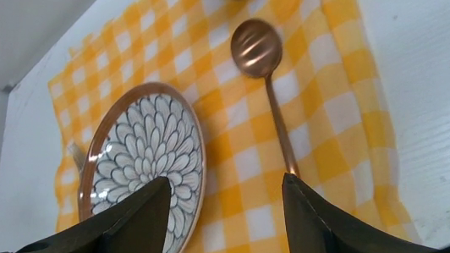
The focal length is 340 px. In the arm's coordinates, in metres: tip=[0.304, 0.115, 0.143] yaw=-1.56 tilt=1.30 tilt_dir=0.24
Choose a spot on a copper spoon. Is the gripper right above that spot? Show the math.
Copper spoon: pixel (255, 43)
Spot straight below the gripper: (336, 209)
Error right in the picture ≈ -0.044 m
Error up in the picture ≈ 0.142 m
Picture right, in the arm's axes = (cos(yaw), sin(yaw)) = (cos(-1.56), sin(-1.56)) = (0.011, -1.000)
Picture up, in the arm's axes = (-sin(yaw), cos(yaw)) = (1.000, 0.011)
Move = error right · picture right + error up · picture up = -0.044 · (0.011, -1.000) + 0.142 · (1.000, 0.011) = (0.142, 0.046) m
Goal = tip + move = (0.304, 0.115) + (0.142, 0.046) = (0.446, 0.161) m
Length of the move = √(0.142² + 0.046²) = 0.149 m
Lined up (within 0.02 m)? 0.149 ≥ 0.02, so no
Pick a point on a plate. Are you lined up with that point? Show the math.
Plate: pixel (148, 136)
Spot straight below the gripper: (336, 209)
Error right in the picture ≈ -0.206 m
Error up in the picture ≈ 0.100 m
Picture right, in the arm's axes = (cos(yaw), sin(yaw)) = (cos(-1.56), sin(-1.56)) = (0.011, -1.000)
Picture up, in the arm's axes = (-sin(yaw), cos(yaw)) = (1.000, 0.011)
Move = error right · picture right + error up · picture up = -0.206 · (0.011, -1.000) + 0.100 · (1.000, 0.011) = (0.098, 0.207) m
Goal = tip + move = (0.304, 0.115) + (0.098, 0.207) = (0.402, 0.322) m
Length of the move = √(0.098² + 0.207²) = 0.229 m
Lined up (within 0.02 m)? 0.229 ≥ 0.02, so no
